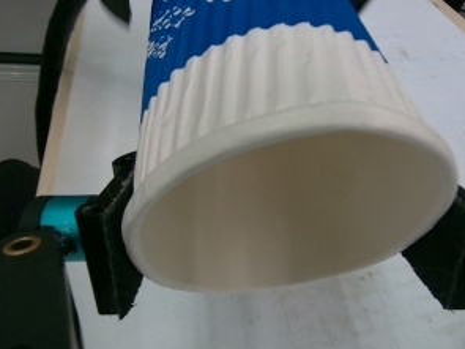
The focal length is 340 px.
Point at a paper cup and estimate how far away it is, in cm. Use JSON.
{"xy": [319, 130], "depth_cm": 5.9}
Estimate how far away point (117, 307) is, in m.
0.088
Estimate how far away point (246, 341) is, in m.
0.192
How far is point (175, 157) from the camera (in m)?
0.064
